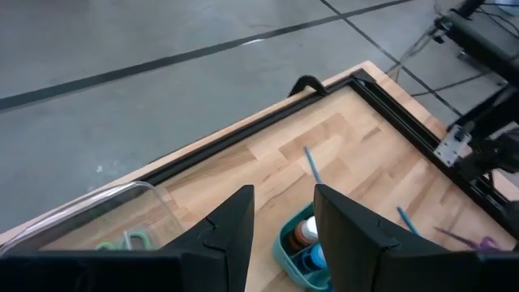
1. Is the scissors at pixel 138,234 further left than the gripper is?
Yes.
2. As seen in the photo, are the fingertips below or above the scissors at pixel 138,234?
Above.
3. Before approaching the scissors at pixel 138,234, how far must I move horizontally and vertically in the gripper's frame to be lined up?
7.4 in to the left and 7.5 in down.
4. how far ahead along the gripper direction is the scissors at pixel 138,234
8.4 in.
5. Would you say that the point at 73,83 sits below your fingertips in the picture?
No.
